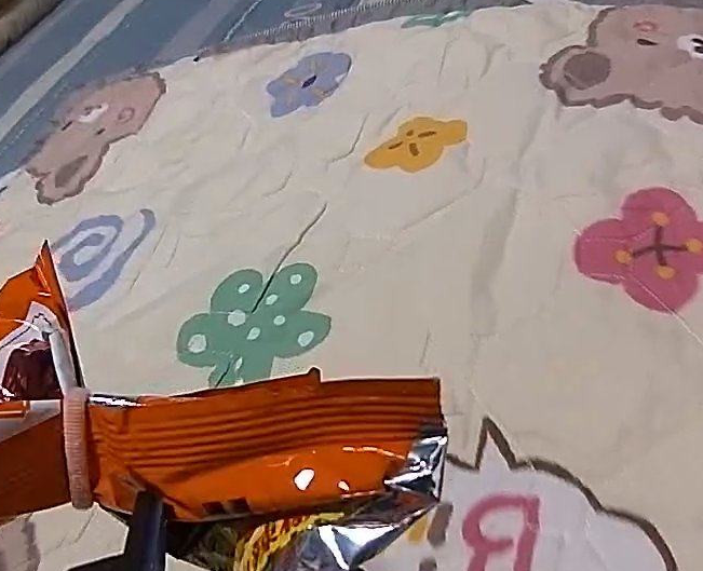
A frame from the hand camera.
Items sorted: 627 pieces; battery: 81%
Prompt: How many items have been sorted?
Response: 627 pieces

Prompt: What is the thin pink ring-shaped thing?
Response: A hair tie or elastic band

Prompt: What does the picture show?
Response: Shiny orange snack packaging cinched with a pink band lies on a cream fabric printed with flowers and bears.

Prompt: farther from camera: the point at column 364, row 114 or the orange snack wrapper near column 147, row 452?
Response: point at column 364, row 114

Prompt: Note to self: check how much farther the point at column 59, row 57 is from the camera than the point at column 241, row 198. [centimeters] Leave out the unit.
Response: 71.7

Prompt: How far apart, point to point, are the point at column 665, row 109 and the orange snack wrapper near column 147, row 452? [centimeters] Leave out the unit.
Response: 37.8

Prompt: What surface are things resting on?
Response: They are on a wrinkled, cream-coloured fabric with a colourful print.

